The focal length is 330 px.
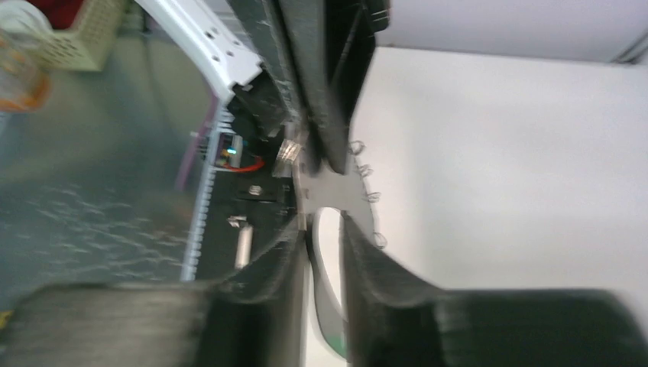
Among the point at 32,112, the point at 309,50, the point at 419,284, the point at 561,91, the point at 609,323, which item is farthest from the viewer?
the point at 561,91

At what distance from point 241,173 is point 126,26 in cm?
40.9

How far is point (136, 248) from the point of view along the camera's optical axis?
1.474ft

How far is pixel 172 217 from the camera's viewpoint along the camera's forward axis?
473 mm

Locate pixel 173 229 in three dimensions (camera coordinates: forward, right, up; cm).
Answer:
(46.5, -21.6, -6.5)

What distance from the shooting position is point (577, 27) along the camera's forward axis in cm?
67.5

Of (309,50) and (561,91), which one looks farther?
(561,91)

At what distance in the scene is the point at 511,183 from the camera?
0.540 meters

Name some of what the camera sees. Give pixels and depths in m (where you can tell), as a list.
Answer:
- beige basket (77, 30): 0.508 m
- keyring (343, 188)

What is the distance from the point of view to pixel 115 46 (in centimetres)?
60.8

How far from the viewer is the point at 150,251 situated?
1.474 ft

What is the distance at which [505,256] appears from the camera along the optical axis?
1.589 ft

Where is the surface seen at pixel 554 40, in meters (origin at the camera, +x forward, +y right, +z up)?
(0.704, 0.492, 0.310)

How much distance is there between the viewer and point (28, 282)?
0.422 m

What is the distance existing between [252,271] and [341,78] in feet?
0.322

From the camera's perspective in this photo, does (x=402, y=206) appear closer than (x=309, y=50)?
No

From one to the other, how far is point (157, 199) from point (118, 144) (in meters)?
0.122

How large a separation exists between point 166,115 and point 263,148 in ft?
0.614
